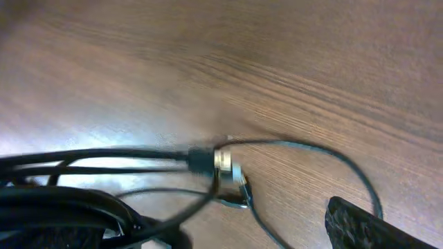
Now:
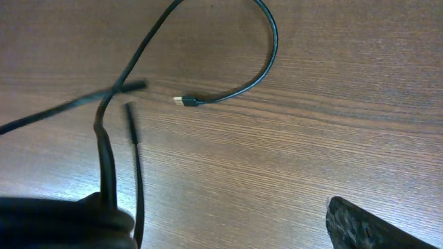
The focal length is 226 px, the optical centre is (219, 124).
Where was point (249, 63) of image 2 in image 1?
[321, 58]
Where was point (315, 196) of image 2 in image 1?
hidden
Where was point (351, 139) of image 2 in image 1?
[418, 160]
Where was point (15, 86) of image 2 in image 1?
[86, 37]
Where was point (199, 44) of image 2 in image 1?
[272, 29]
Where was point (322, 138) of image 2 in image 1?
[383, 151]
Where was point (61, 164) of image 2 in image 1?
[112, 118]
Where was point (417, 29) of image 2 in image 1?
out of view
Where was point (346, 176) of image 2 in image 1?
[401, 197]
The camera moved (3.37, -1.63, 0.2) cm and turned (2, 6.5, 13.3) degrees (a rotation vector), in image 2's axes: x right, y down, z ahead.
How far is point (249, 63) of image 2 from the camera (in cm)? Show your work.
In image 1: (321, 58)
Lens distortion: small
With the camera's turn undone = (321, 58) rotated by (-2, -6.5, -13.3) degrees = (275, 51)
Shift in x = 275 - 249 = 26 px
Pixels from centre = 275 - 219 = 56 px
Depth = (focal length * move right - pixels from centre * move ahead) / shift = (226 * 3.37 - 56 * 0.2) / 26 = (761.62 - 11.2) / 26 = 750.42 / 26 = 28.9 cm
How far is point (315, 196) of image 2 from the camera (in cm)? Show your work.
In image 1: hidden, so can't triangulate
Depth by eye ~ 25.0 cm
